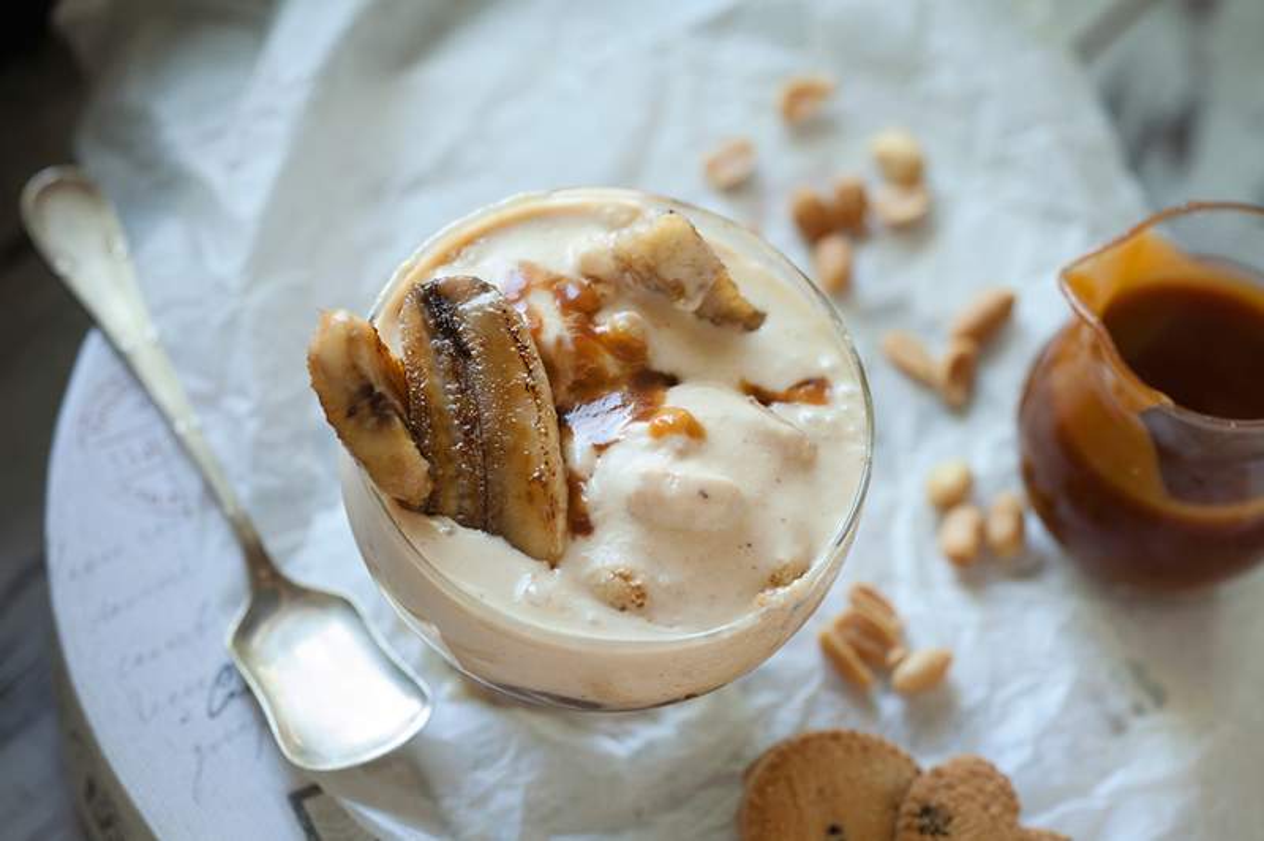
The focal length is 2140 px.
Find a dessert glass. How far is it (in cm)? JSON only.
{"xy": [572, 653], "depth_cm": 36.5}
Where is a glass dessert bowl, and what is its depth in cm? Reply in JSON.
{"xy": [635, 445], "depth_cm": 37.4}
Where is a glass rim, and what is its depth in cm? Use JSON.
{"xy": [689, 637], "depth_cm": 36.5}
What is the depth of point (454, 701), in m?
0.43
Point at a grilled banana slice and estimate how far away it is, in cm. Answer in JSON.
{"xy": [485, 413], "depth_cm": 36.7}
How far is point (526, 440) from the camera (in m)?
0.37
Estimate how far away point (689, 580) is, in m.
0.37
